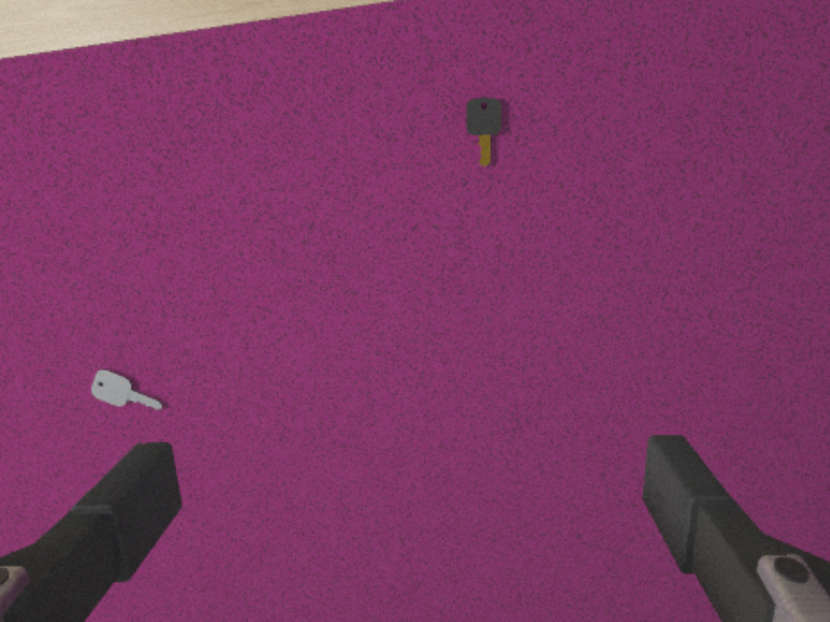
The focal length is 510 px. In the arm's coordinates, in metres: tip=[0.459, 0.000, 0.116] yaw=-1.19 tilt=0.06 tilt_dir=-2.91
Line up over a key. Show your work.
Key: pixel (484, 124)
Where the gripper would land: (438, 241)
Gap right in the image ≈ 0.028 m
Gap up in the image ≈ 0.071 m
Image right, in the arm's axes = (cos(yaw), sin(yaw)) = (cos(-1.19), sin(-1.19)) = (0.372, -0.928)
Image up, in the arm's axes = (-sin(yaw), cos(yaw)) = (0.928, 0.372)
Move = gap right × image right + gap up × image up = 0.028 × (0.372, -0.928) + 0.071 × (0.928, 0.372) = (0.076, 0.000) m
Goal = tip + move = (0.459, 0.000) + (0.076, 0.000) = (0.535, 0.000) m
Length of the move = √(0.076² + 0.000²) = 0.076 m
Lined up before the move (within 0.02 m)? 0.076 ≥ 0.02, so no
